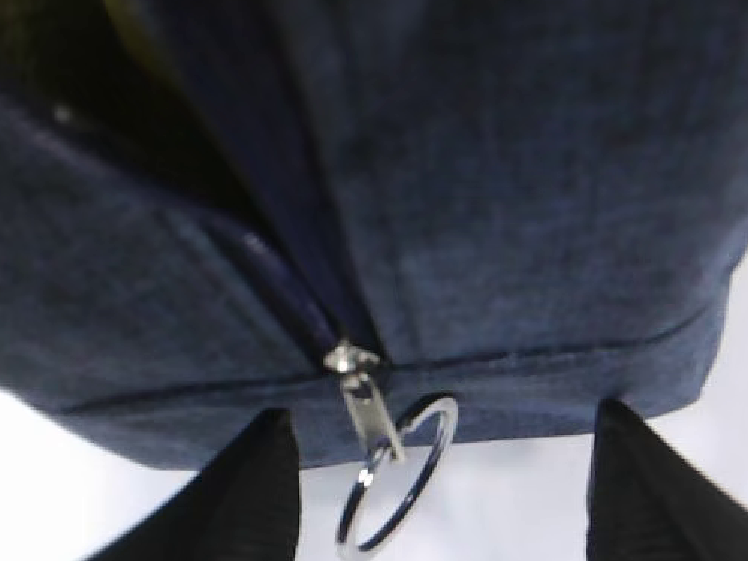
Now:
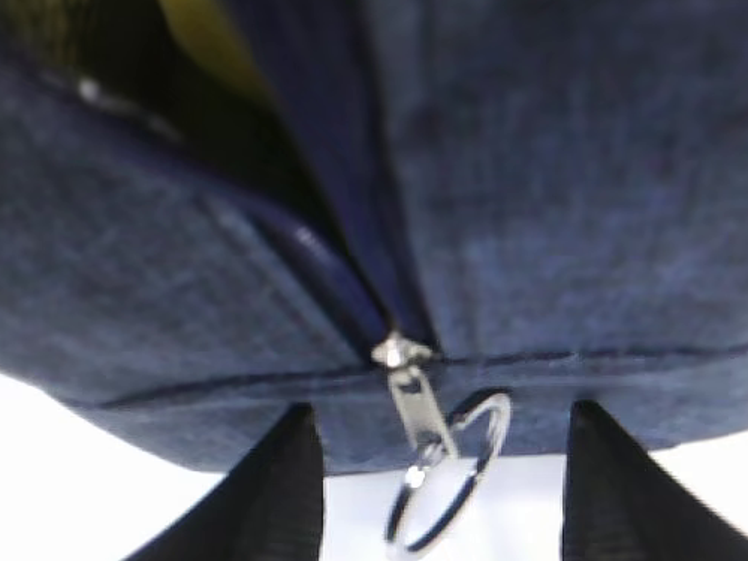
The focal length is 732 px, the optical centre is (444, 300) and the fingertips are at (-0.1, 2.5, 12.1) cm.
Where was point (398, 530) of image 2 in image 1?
[350, 530]
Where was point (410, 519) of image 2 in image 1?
[362, 519]
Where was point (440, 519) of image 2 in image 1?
[392, 518]
